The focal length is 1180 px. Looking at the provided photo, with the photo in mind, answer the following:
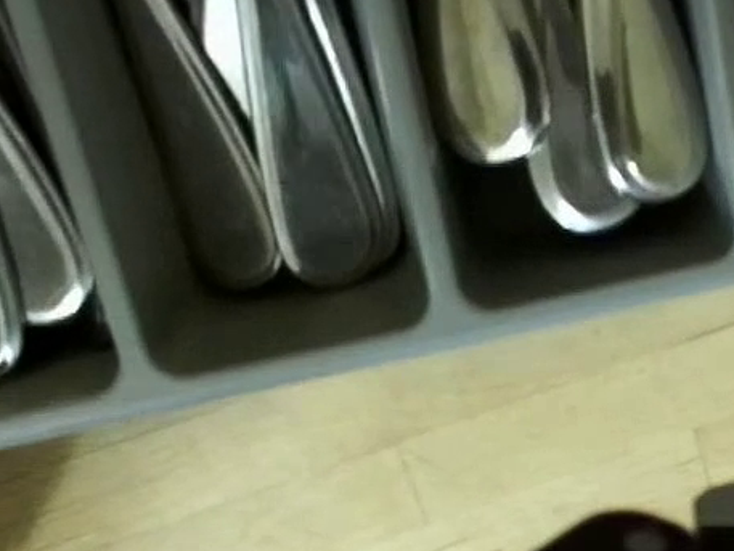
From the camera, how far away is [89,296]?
0.253m

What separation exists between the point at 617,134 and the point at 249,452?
0.391 ft

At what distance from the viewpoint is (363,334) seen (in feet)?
0.789

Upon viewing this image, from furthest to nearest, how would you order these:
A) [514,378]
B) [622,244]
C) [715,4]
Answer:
[514,378] > [622,244] > [715,4]

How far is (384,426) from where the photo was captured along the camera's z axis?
289 mm

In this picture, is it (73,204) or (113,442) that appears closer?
(73,204)

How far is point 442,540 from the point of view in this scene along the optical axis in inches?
11.67

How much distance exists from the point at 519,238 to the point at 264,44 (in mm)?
63

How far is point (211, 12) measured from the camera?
24.6 centimetres

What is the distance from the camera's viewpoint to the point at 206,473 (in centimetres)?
29.2

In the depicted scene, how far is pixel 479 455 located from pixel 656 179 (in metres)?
0.090

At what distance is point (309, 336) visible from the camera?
9.65 inches

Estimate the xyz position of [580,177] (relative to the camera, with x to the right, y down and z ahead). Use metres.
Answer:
(0.043, -0.020, 0.238)

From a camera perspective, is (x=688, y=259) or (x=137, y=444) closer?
(x=688, y=259)

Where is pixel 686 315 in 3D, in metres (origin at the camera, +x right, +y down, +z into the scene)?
(0.077, 0.010, 0.280)

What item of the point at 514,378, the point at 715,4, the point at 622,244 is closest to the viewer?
the point at 715,4

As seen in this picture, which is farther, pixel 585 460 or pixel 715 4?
pixel 585 460

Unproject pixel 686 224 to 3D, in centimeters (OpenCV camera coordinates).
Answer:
(6.6, -1.1, 23.9)

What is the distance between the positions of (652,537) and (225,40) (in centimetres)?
16.1

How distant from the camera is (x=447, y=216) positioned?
0.783 feet

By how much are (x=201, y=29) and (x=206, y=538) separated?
0.400 ft

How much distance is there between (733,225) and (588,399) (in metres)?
0.071

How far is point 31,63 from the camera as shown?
23.3 cm
